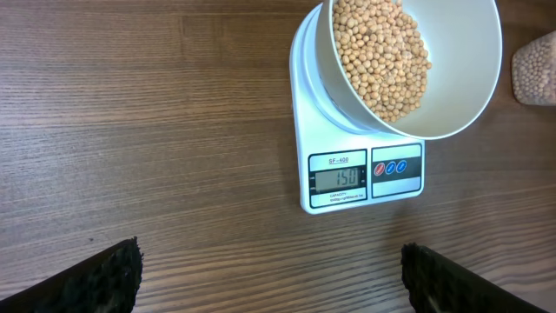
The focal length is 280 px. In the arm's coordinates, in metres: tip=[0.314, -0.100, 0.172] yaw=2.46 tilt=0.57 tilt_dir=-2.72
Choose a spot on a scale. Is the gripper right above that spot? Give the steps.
Scale: at (357, 177)
Spot straight below the gripper: (225, 199)
Offset right in the picture ≈ 0.135 m
Offset up in the picture ≈ 0.021 m
Picture right, in the arm's axes = (cos(yaw), sin(yaw)) = (cos(2.46), sin(2.46)) = (-0.777, 0.630)
Picture up, in the arm's axes = (-sin(yaw), cos(yaw)) = (-0.630, -0.777)
Move = offset right * picture right + offset up * picture up = 0.135 * (-0.777, 0.630) + 0.021 * (-0.630, -0.777) = (-0.118, 0.069) m
New position = tip + move = (0.314, -0.100) + (-0.118, 0.069) = (0.196, -0.031) m
Length of the move = sqrt((-0.118)^2 + 0.069^2) = 0.137 m
Lined up (within 0.02 m)? 0.137 >= 0.02, so no
